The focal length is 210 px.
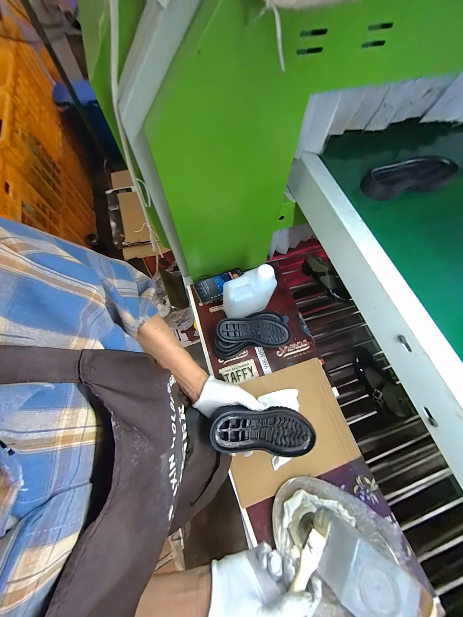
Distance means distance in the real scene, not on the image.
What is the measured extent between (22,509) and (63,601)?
2.94 inches

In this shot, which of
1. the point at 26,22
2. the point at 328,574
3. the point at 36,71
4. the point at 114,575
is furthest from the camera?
the point at 36,71

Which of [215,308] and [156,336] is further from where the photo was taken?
[215,308]

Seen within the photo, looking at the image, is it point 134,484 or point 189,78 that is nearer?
point 134,484

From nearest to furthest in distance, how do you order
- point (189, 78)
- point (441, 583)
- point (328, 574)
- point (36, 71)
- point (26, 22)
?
point (189, 78) < point (328, 574) < point (441, 583) < point (26, 22) < point (36, 71)

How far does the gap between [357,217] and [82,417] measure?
0.484 meters

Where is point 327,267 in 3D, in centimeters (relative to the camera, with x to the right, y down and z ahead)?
(32.6, -13.2, 70.5)

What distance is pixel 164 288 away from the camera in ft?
4.652

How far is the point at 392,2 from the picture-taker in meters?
0.270

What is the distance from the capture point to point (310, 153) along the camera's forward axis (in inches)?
17.92

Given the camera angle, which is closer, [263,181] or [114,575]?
[114,575]

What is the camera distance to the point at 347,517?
1.472 ft

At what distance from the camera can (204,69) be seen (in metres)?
0.292

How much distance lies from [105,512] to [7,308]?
15.5 cm

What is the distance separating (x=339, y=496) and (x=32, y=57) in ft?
10.347

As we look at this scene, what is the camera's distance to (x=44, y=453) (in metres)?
0.134

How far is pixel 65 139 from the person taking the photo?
2.072 m

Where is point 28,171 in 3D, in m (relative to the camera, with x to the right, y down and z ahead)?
(-1.094, -0.735, 1.220)

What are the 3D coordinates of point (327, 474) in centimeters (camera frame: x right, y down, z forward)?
(23.9, 41.2, 49.3)

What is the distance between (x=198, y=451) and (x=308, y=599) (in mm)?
212

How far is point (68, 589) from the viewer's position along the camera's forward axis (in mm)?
134

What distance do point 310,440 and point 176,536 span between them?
1.794 feet

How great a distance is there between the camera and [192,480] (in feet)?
1.130
